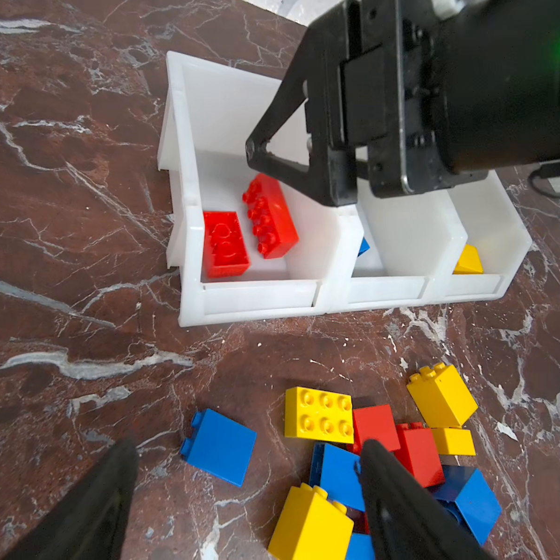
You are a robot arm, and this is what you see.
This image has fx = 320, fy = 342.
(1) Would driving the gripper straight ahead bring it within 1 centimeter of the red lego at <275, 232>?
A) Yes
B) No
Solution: B)
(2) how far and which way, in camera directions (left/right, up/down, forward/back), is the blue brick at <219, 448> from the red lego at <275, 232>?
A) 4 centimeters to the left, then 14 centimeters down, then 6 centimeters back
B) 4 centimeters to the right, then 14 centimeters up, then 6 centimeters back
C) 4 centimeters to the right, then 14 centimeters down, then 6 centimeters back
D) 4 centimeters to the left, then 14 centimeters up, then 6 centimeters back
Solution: A)
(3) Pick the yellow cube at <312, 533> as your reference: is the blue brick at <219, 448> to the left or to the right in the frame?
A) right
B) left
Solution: B)
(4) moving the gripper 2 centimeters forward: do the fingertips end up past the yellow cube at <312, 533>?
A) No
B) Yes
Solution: A)
